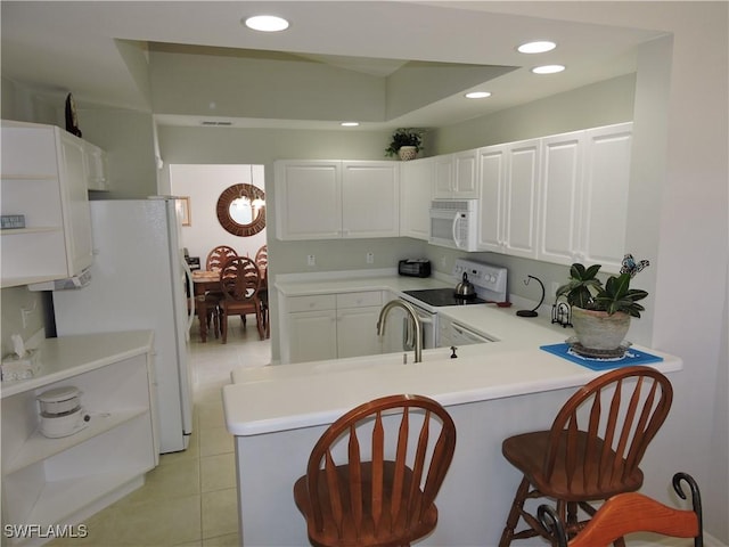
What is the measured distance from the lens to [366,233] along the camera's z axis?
474 cm

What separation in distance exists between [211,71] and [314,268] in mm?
1962

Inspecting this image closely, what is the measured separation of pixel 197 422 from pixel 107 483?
40.8 inches

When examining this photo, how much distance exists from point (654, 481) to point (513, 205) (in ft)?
5.58

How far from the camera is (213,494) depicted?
9.66ft

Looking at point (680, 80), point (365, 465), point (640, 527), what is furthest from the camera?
point (680, 80)

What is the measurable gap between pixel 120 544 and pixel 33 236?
1564 millimetres

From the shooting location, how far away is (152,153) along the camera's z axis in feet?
12.4

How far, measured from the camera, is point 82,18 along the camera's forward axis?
1813 millimetres

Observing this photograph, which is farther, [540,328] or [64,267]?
[540,328]

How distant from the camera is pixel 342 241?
499 centimetres

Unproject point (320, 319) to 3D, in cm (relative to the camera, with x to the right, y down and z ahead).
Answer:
(-38, 40, 443)

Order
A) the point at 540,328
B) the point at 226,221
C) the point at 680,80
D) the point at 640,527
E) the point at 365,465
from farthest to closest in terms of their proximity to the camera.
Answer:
the point at 226,221 > the point at 540,328 > the point at 680,80 > the point at 365,465 > the point at 640,527

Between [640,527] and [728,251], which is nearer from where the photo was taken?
[640,527]

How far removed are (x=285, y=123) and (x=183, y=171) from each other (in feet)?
13.0

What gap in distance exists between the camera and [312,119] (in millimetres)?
4223

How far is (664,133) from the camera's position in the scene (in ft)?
7.08

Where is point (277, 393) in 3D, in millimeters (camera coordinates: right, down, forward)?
(-311, 429, 1805)

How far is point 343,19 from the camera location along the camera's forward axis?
6.05 ft

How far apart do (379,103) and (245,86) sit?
1123 mm

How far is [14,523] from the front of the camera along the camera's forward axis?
7.90ft

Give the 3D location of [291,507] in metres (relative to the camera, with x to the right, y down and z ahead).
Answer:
(-0.26, 0.82, 1.78)

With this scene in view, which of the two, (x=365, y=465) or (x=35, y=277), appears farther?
(x=35, y=277)
